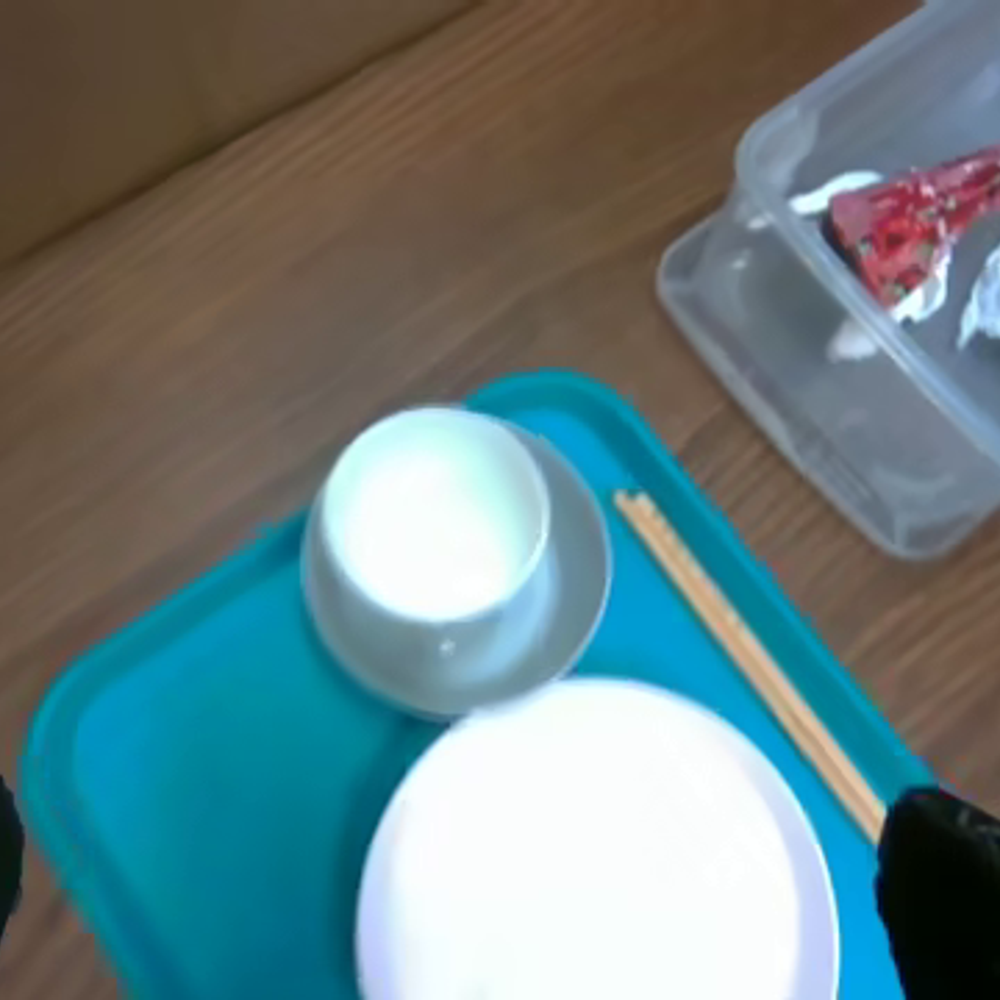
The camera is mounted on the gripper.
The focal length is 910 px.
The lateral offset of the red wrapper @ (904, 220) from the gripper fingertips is 21 centimeters to the right.
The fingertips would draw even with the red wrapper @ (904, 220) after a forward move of 35 centimeters.
